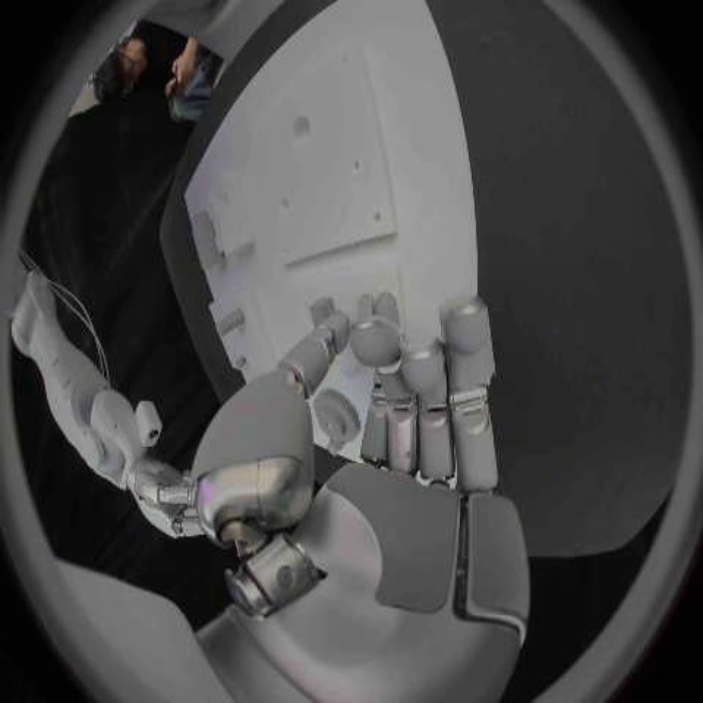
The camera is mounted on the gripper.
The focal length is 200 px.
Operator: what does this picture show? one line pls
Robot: A jointed robot hand with its fingertips over a pale moulded panel, with a second robot arm to the left.
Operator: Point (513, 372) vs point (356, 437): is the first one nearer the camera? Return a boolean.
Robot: true
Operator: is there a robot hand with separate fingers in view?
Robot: Yes, there is.
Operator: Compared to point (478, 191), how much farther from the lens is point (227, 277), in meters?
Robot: 0.148
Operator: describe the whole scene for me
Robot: A grey and silver robot hand reaches over a pale panel with raised shapes and small holes, on a dark grey surface. Another robot arm and hand is off to the left against a black background. Part of a person shows at the top left, and the view has a round dark border.
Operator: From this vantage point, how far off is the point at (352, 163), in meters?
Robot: 0.113
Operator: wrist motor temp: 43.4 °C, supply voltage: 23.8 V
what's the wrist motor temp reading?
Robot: 43.4 °C
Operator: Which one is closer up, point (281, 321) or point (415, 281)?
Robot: point (415, 281)
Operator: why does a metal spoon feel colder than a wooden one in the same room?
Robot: Metal conducts heat away from your skin faster than wood does.
